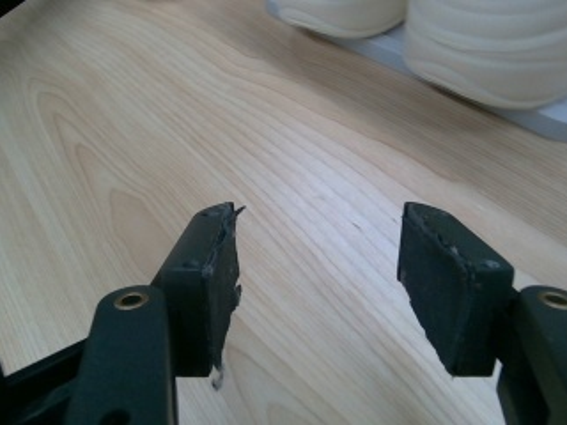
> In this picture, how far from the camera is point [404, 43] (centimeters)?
18.7 cm.
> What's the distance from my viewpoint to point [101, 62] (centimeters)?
31.2 cm.
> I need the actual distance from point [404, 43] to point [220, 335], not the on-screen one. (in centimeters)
16.9 cm.
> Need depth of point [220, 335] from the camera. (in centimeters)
8.0 cm.
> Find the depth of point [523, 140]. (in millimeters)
181 mm.
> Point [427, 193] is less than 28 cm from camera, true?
Yes.
